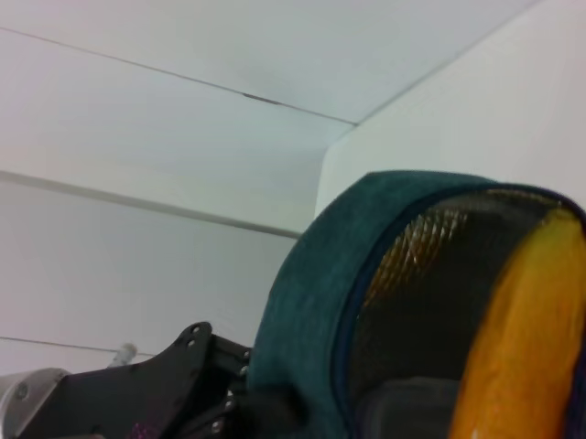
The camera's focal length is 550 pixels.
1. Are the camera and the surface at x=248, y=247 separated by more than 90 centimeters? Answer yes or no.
yes
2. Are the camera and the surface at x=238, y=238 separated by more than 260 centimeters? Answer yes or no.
no
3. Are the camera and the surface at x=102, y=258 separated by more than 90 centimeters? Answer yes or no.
yes
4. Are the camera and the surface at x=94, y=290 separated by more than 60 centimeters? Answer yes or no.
yes
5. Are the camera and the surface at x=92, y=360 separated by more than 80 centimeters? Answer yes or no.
yes
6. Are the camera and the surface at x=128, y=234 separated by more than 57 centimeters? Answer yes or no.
yes
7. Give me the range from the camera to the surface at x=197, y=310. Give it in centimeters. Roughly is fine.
122 centimeters
